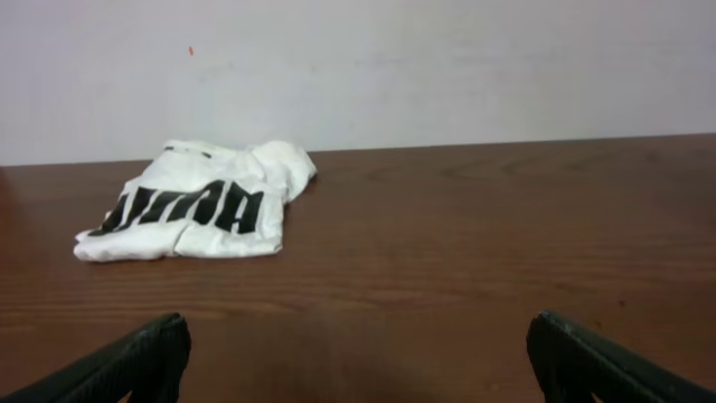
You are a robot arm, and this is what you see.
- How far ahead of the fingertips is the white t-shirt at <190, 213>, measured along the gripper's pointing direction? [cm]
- 27.9 cm
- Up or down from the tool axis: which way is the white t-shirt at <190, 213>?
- down
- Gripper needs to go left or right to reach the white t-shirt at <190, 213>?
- left
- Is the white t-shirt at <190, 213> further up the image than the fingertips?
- yes
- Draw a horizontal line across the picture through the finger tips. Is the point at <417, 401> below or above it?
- below
